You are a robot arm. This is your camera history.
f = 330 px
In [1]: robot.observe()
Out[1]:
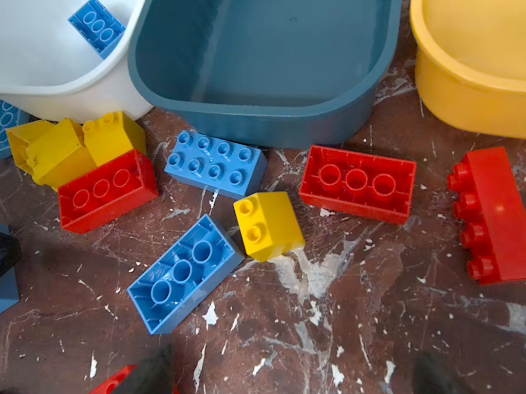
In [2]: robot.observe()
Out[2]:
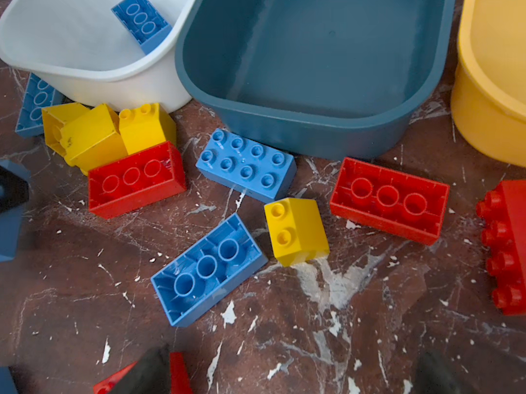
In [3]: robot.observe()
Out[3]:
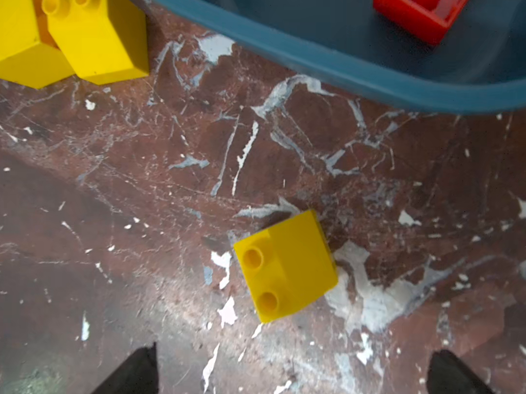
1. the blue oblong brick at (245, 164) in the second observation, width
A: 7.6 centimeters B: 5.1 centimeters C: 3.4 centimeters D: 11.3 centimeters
C
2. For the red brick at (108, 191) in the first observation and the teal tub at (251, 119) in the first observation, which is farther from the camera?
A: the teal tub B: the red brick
B
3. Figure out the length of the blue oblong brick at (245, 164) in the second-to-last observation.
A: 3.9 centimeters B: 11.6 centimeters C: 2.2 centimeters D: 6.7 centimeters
D
